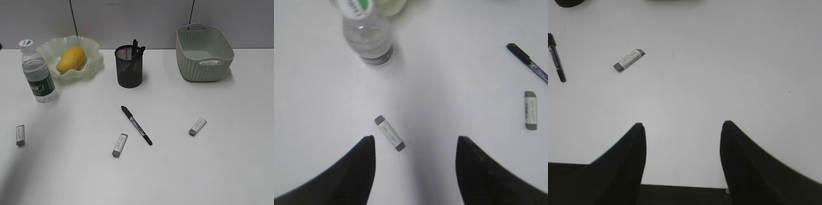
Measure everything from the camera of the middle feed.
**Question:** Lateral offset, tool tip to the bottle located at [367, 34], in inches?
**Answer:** 1.9 inches left

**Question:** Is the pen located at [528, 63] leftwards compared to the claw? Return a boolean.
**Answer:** false

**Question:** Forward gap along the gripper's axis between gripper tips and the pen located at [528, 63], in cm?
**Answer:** approx. 25.8 centimeters

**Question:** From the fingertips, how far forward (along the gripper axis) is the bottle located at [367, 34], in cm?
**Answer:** approx. 13.3 centimeters

